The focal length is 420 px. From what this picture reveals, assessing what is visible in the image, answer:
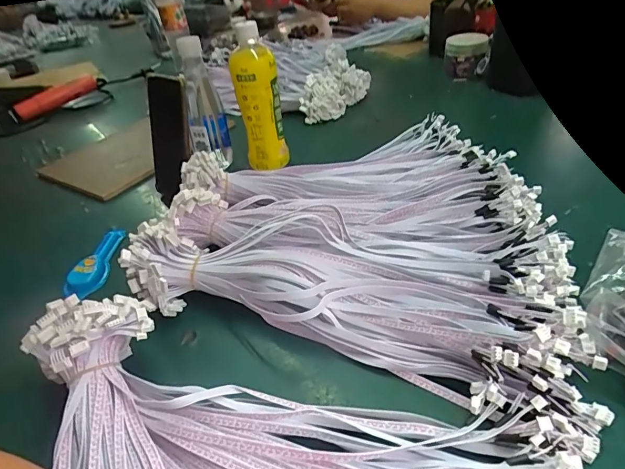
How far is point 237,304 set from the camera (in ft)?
1.351

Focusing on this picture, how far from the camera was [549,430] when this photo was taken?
273mm

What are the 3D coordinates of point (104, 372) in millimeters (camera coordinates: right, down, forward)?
(-166, 111, 330)

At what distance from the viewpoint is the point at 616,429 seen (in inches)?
11.30

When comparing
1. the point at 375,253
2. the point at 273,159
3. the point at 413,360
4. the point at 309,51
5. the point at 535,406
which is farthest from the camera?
the point at 309,51

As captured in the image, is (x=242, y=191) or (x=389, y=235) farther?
(x=242, y=191)

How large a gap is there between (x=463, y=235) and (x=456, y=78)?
517mm

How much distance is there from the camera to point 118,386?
0.322m

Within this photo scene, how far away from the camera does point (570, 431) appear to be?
27.4 centimetres

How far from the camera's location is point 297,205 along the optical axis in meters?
0.498

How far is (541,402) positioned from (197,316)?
1.008ft

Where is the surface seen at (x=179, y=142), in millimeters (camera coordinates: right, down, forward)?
(-203, -139, 637)

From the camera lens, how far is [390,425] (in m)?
0.302

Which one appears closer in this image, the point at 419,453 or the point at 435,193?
the point at 419,453

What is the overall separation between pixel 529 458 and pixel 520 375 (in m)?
0.061

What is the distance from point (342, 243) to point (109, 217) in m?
0.426

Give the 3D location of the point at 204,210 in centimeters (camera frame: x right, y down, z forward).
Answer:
(-12.5, -2.8, 48.0)

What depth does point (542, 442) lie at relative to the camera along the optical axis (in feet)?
0.876

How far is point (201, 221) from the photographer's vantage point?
1.588 ft

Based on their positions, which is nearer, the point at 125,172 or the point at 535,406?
the point at 535,406

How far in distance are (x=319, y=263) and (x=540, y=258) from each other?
199 millimetres

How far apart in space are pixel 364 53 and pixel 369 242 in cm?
77.0

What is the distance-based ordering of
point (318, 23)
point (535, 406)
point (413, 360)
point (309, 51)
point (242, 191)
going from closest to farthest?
point (535, 406)
point (413, 360)
point (242, 191)
point (309, 51)
point (318, 23)
